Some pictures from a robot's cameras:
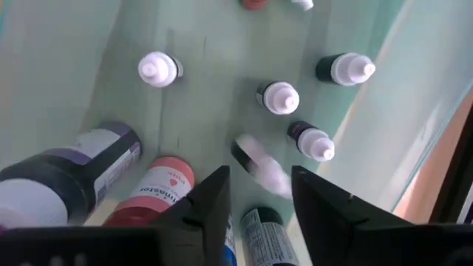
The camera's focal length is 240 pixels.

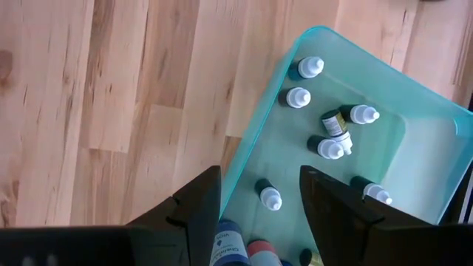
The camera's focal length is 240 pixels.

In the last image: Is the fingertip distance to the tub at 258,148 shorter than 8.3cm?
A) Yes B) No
B)

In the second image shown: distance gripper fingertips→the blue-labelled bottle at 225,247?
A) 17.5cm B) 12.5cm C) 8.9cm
B)

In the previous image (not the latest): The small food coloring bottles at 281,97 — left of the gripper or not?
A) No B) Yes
A)

